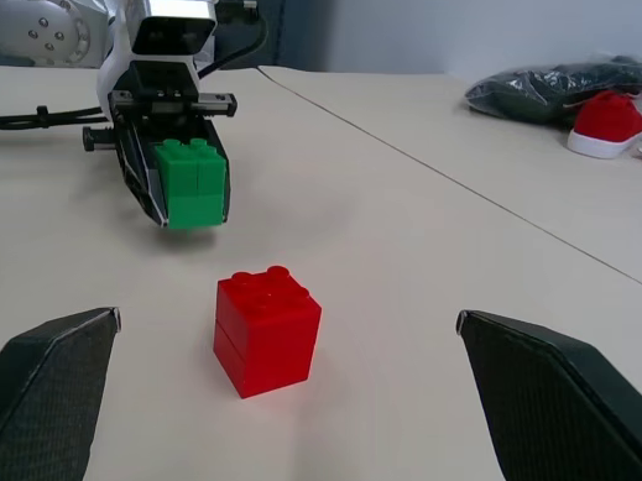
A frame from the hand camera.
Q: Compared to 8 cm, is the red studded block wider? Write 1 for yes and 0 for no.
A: 0
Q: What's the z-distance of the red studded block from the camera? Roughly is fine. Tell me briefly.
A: 18 cm.
